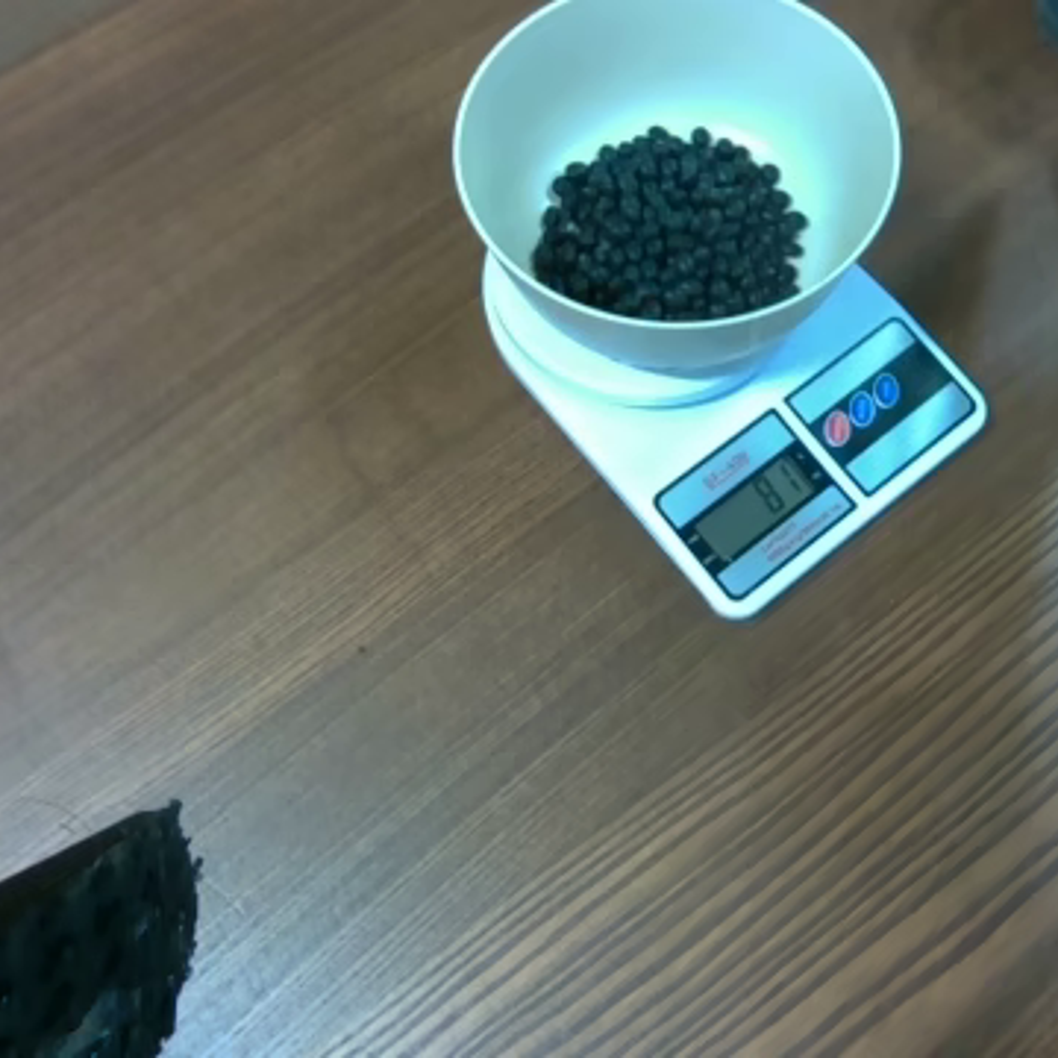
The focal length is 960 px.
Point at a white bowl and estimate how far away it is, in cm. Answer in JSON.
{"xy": [606, 69], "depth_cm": 40.0}
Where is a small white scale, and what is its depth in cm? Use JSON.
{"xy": [756, 459], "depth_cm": 39.8}
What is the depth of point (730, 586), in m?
0.384
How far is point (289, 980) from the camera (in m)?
0.354
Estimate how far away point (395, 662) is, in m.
0.393
